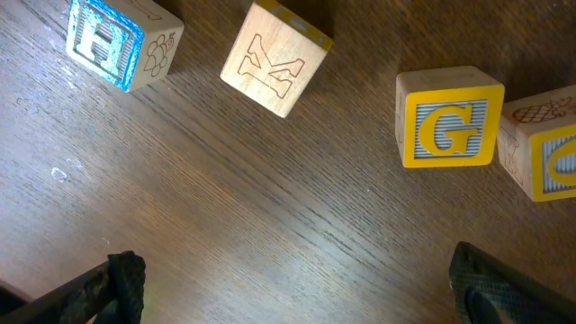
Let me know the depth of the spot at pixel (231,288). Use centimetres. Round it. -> Around 22 centimetres.
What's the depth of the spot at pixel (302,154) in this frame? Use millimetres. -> Around 155 millimetres.
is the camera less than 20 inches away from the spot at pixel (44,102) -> Yes.
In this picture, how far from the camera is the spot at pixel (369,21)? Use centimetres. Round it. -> Around 12 centimetres.
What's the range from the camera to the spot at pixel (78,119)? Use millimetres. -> Around 174 millimetres.
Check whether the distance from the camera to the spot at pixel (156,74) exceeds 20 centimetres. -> No.
